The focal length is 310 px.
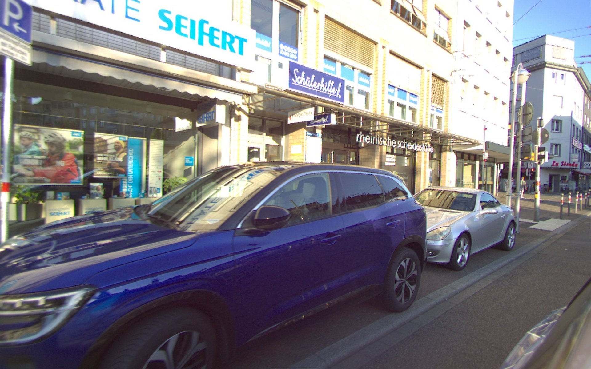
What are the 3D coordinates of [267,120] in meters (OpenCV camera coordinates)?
(-0.82, -1.98, 10.44)

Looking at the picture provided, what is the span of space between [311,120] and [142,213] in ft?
22.5

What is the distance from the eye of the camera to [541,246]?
7114 millimetres

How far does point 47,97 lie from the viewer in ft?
21.9

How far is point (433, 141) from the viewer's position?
15433mm

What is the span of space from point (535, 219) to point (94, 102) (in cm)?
1452

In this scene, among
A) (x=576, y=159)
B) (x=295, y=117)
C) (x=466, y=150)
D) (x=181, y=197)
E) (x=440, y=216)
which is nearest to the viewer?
(x=181, y=197)

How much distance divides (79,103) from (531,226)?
1311 centimetres

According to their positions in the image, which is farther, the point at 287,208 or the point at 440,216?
the point at 440,216

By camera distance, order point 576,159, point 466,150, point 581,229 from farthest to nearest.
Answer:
1. point 576,159
2. point 466,150
3. point 581,229

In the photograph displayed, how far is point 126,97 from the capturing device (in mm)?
6693

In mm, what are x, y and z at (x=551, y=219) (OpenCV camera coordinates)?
(9736, 1371, 11436)

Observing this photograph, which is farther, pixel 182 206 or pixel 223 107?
pixel 223 107

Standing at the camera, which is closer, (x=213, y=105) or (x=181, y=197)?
(x=181, y=197)

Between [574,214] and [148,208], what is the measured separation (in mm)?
17087

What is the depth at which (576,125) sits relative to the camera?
4200 centimetres

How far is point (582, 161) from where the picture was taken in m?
47.2

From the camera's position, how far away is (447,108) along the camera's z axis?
1598 cm

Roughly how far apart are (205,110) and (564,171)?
50.9 m

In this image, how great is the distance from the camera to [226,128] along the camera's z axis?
755cm

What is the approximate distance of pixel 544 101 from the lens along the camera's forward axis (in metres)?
39.5

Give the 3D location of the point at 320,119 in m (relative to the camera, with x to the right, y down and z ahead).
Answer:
(0.83, -1.69, 8.67)

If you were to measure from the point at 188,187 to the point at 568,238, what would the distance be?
971cm
